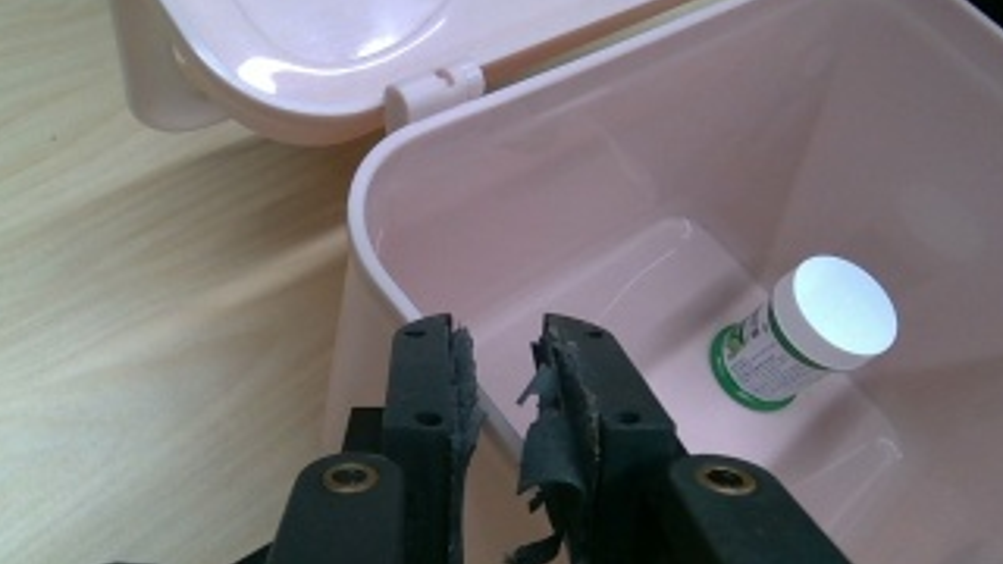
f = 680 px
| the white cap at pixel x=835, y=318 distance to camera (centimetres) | 23.1 |
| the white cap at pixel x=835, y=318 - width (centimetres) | 3.8 |
